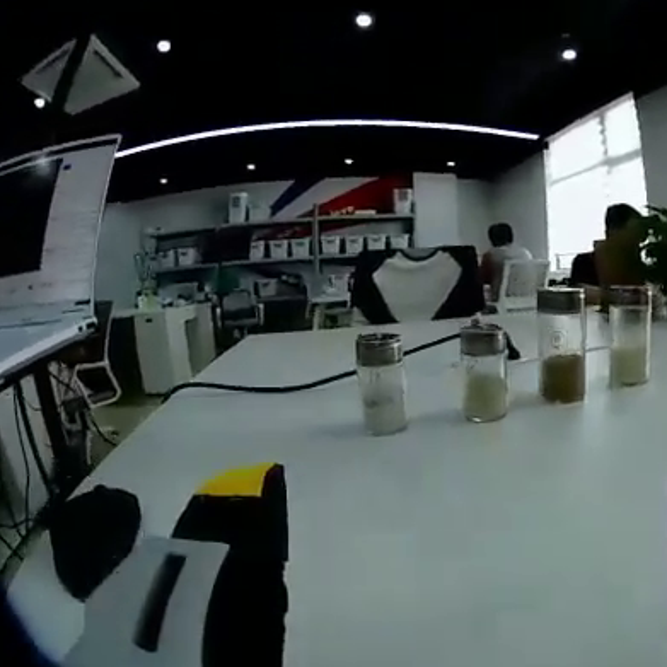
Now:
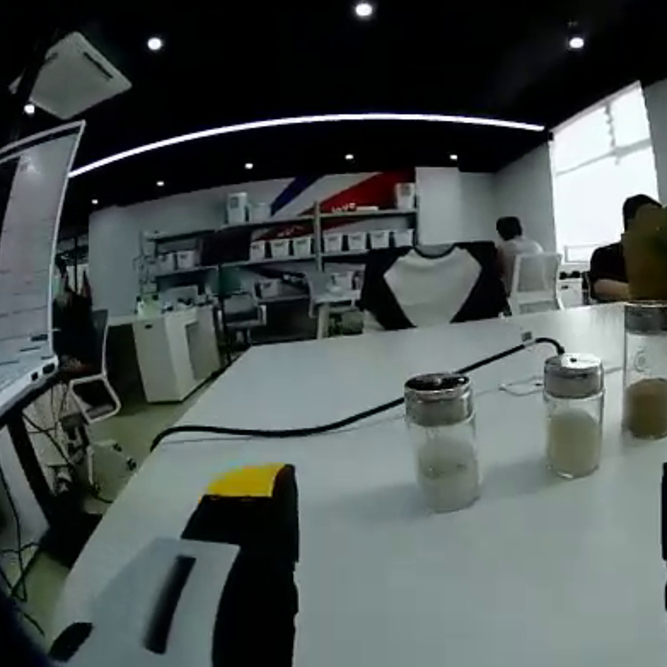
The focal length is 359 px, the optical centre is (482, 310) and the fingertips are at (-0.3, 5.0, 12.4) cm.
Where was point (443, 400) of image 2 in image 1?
[379, 346]
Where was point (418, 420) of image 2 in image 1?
[363, 362]
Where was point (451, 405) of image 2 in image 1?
[385, 350]
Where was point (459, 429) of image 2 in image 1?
[394, 370]
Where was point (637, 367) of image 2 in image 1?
[552, 344]
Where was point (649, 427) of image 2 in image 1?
[560, 393]
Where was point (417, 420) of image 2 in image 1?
[362, 362]
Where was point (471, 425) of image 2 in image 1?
[403, 368]
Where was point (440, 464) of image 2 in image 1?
[378, 397]
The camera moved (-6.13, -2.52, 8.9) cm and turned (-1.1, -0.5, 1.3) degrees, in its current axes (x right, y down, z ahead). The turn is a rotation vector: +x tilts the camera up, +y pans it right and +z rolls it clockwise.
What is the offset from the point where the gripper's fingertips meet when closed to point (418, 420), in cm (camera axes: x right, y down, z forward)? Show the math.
In image 1: (363, 362)
Lens distortion: small
Without the rotation = (363, 362) rotated by (1.1, 0.5, -1.3) degrees = (368, 357)
Disparity in y = 357 - 420 = -63 px
Pixels from centre = 357 - 310 = 47 px
Depth = (focal length · move down - pixels from centre · move ahead) / disparity = (359 · (-2.52) - 47 · 8.9) / (-63) = (-904.68 - 418.3) / (-63) = -1322.98 / (-63) = 21.0 cm
Right of the camera ≈ -3.9 cm
Down from the camera ≈ 6.7 cm
From the fingertips = (right, down, depth) - fingertips = (-3.9, 6.7, 21.0) - (-0.3, 5.0, 12.4) = (-3.6, 1.7, 8.6) cm
If I closed now, would that point be between the fingertips? no
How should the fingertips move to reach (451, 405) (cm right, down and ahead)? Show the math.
In image 1: (385, 350)
Lens distortion: small
Without the rotation = (385, 350) rotated by (1.1, 0.5, -1.3) degrees = (389, 345)
Disparity in x = 389 - 451 = -62 px
Pixels from centre = 389 - 482 = -93 px
Depth = (focal length · move right - pixels from centre · move ahead) / disparity = (359 · (-6.13) - (-93) · 8.9) / (-62) = (-2200.67 - (-827.7)) / (-62) = -1372.97 / (-62) = 22.1 cm
Right of the camera ≈ -2.0 cm
Down from the camera ≈ 6.0 cm
From the fingertips = (right, down, depth) - fingertips = (-2.0, 6.0, 22.1) - (-0.3, 5.0, 12.4) = (-1.7, 1.0, 9.7) cm
If I closed now, would that point be between the fingertips? no
